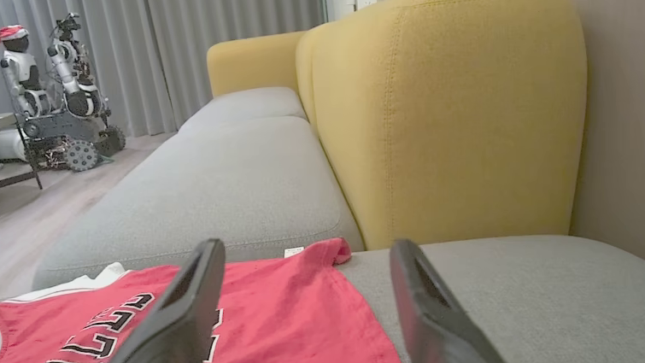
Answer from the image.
3D dist the spot at <46, 43> to the spot at <190, 109>:
1.25 m
distance from the spot at <154, 8> to the spot at <102, 216>:
3.20 m
camera range to the spot at <190, 109>:
3.70 m
estimated 3D distance, the spot at <182, 67> to the spot at <606, 168>:
3.52 m
camera range to the spot at <46, 43>:
3.43 m
the spot at <606, 168>/the spot at <102, 216> farther from lens:
The spot at <102, 216>
